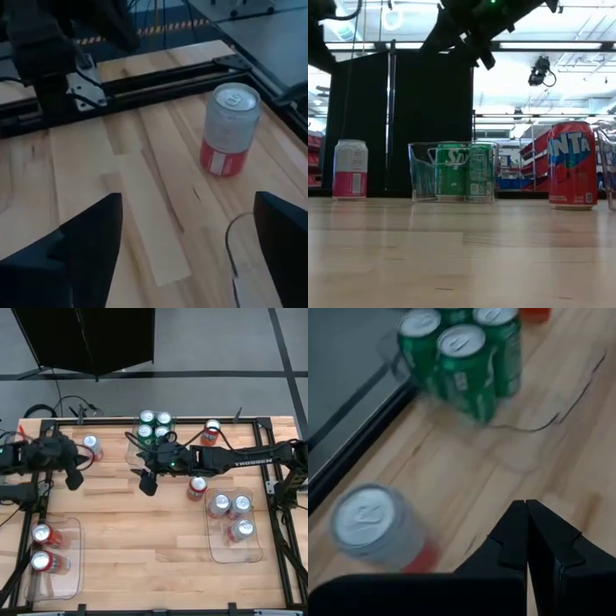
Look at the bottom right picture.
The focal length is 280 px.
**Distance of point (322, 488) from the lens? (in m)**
approx. 0.379 m

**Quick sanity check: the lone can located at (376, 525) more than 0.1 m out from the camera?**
yes

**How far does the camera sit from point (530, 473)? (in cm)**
approx. 35.1 cm

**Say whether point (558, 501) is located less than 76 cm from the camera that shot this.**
yes

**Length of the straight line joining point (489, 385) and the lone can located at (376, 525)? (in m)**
approx. 0.213 m

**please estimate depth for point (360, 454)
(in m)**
approx. 0.410 m

